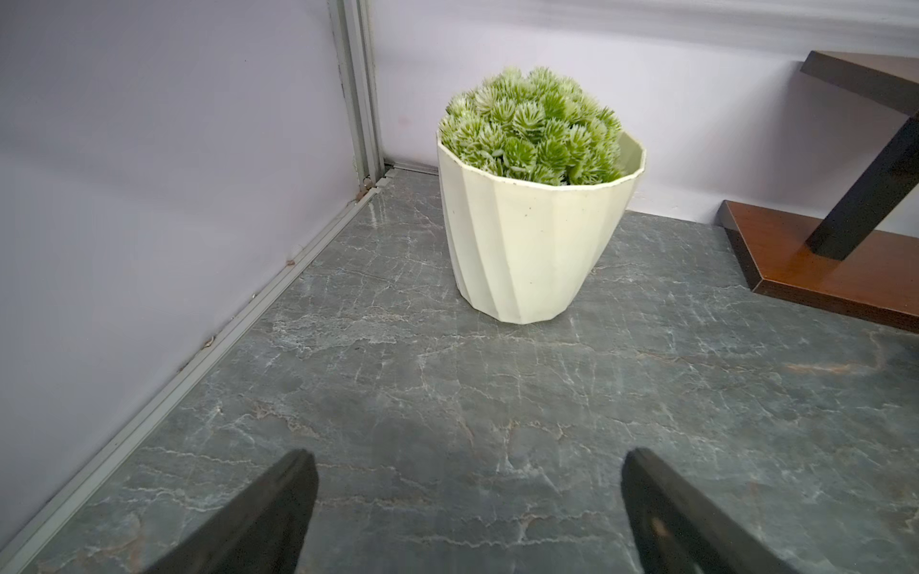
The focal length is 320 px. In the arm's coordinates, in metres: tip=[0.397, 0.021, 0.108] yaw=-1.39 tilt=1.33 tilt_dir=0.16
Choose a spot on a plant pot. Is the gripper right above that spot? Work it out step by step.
Plant pot: pixel (528, 234)
Going straight down, the gripper lands at: (453, 553)
Error right in the picture ≈ 0.038 m
Error up in the picture ≈ 0.119 m
Picture right, in the arm's axes = (cos(yaw), sin(yaw)) = (cos(-1.39), sin(-1.39)) = (0.180, -0.984)
Picture up, in the arm's axes = (-sin(yaw), cos(yaw)) = (0.984, 0.180)
Move = error right · picture right + error up · picture up = 0.038 · (0.180, -0.984) + 0.119 · (0.984, 0.180) = (0.124, -0.016) m
New position = tip + move = (0.397, 0.021) + (0.124, -0.016) = (0.521, 0.005) m
Distance to move = √(0.124² + (-0.016)²) = 0.125 m
Lined up (within 0.02 m)? 0.125 ≥ 0.02, so no
